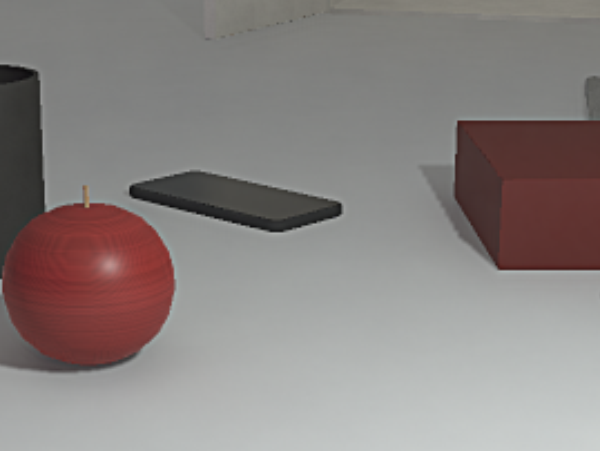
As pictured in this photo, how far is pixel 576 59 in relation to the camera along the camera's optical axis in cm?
172.0

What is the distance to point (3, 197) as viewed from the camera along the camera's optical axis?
0.89 m

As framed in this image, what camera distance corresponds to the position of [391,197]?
1.10 meters

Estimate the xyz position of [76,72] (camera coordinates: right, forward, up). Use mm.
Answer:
(-226, 1599, 154)

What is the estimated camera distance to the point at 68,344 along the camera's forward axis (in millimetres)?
730

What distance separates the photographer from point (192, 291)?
878 millimetres

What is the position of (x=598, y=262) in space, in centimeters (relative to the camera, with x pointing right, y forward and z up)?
(17.7, 92.5, -2.2)

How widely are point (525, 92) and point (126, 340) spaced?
0.85 m

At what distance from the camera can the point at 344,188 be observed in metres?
1.12

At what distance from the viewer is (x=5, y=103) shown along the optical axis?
34.53 inches

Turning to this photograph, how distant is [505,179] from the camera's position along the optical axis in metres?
0.91
